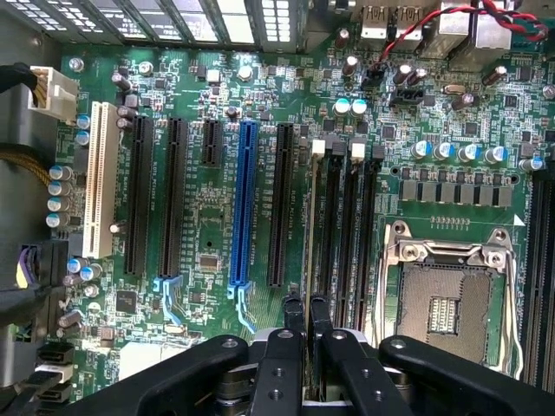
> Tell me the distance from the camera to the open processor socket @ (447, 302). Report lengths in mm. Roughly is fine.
189 mm
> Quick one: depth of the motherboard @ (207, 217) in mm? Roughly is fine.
197 mm
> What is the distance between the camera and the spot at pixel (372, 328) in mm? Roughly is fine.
191 mm
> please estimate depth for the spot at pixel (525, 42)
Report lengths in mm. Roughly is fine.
184 mm
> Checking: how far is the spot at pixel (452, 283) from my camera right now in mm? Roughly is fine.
189 mm
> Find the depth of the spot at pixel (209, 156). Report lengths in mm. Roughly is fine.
190 mm
